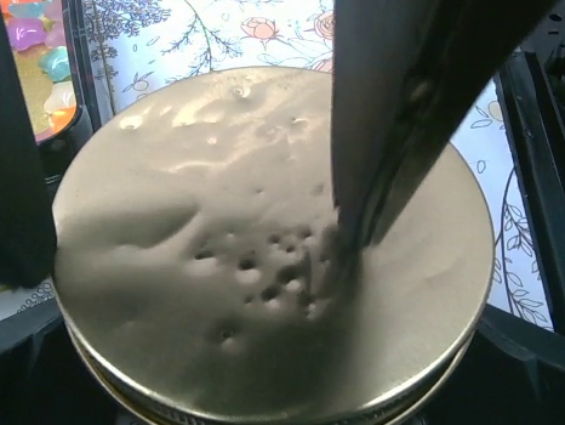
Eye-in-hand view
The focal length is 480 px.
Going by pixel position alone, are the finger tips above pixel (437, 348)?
Yes.
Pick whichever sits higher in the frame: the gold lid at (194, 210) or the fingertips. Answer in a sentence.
The gold lid at (194, 210) is higher in the frame.
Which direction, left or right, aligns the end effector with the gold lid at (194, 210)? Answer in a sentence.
The side of the gripper that the gold lid at (194, 210) is on is the left.
